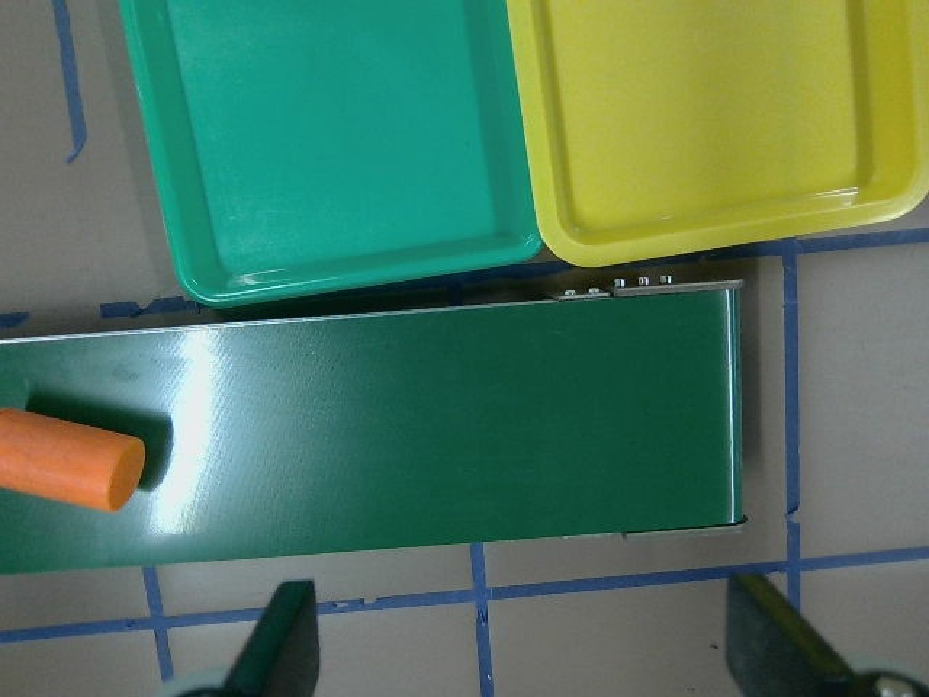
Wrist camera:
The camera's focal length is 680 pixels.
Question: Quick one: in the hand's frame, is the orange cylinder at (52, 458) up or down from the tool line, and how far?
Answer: 3.3 cm down

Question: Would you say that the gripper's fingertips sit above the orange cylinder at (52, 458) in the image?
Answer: no

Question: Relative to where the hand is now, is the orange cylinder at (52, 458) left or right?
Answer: left

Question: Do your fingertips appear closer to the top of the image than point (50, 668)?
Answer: yes

